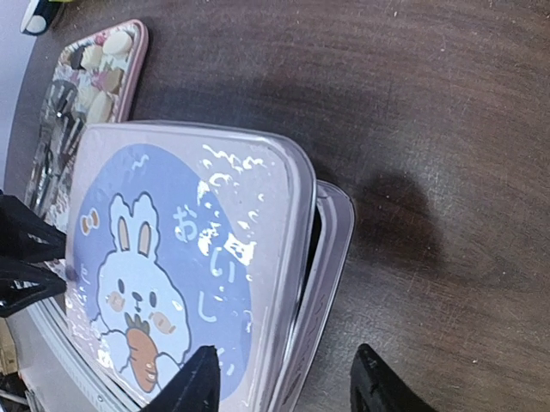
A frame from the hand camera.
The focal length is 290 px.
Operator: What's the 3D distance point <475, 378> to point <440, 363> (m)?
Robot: Roughly 0.028 metres in a straight line.
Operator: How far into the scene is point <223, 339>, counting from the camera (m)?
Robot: Looks like 0.127 metres.
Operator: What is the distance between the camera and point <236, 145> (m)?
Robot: Its depth is about 0.117 metres.
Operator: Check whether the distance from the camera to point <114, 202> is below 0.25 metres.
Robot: yep
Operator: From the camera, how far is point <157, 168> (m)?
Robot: 0.141 metres or so.
